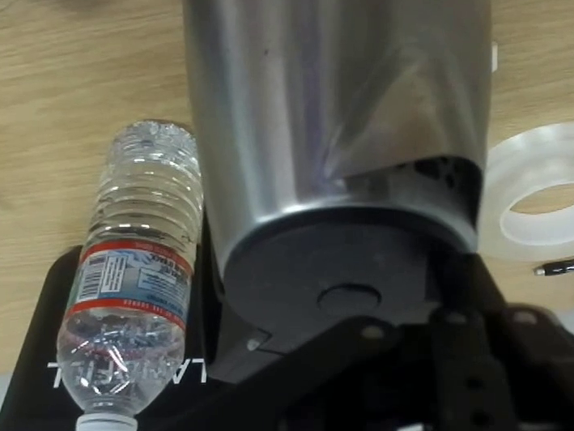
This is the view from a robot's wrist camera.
Please tell me the depth of point (151,262) as seen from the camera. [centimeters] Tell me briefly.
34.3 centimetres.
At what distance from the camera does the round black lid located at (321,262) appear, in centimeters? Tell me briefly.
Estimated at 17.8 centimetres.
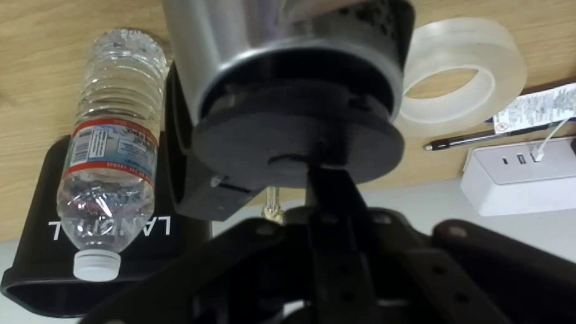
Please tell me the depth of the lid located at (274,135) as seen from the camera. [centimeters] Tell me briefly.
15.6 centimetres.
At what distance from the camera does point (125,186) appear, in centimeters? Tell me briefly.
Estimated at 30.2 centimetres.
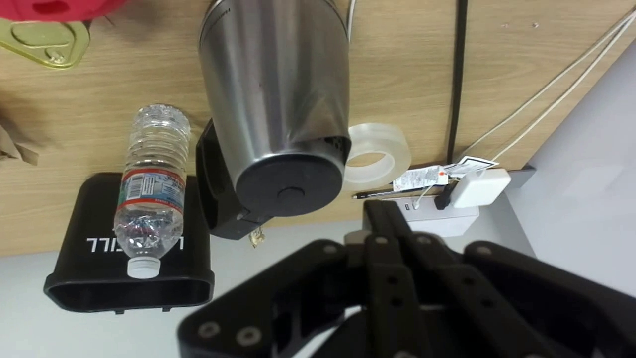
Please tell me the depth of point (517,122) as seen from the camera. [centimeters] Tell me briefly.
56.4 centimetres.
At what distance from the camera does the tapered brushed-steel kettle located at (276,90) appear, in centimeters? Tell me briefly.
Estimated at 26.3 centimetres.
